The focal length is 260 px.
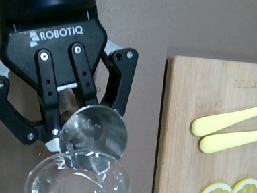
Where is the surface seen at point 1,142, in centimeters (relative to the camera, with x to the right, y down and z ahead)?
(-14.0, 5.0, 27.1)

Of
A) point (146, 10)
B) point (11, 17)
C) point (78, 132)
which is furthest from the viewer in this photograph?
point (146, 10)

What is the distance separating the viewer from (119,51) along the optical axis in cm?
19.2

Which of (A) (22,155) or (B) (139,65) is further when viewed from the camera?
(B) (139,65)

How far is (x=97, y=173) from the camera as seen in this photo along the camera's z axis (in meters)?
0.145

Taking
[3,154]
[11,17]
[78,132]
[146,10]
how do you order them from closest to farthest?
[11,17] < [78,132] < [3,154] < [146,10]

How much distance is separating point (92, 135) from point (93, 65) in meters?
0.049

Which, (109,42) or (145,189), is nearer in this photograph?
(109,42)

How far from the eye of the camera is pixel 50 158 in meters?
0.142

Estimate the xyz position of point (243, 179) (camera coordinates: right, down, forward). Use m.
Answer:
(0.149, 0.109, 0.346)

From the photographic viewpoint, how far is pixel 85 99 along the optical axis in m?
0.174

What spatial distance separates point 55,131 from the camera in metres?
0.174

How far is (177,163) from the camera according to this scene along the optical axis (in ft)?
1.046

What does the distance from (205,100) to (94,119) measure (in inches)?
7.35

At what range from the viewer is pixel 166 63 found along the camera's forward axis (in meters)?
0.323

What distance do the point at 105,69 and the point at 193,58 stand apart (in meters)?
0.102

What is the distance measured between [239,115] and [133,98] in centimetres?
13.3

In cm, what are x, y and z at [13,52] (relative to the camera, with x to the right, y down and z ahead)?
(-7.1, -2.7, 15.8)

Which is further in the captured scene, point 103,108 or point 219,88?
point 219,88

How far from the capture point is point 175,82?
1.019 feet

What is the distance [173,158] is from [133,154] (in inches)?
1.96

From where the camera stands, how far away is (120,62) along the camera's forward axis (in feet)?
0.632
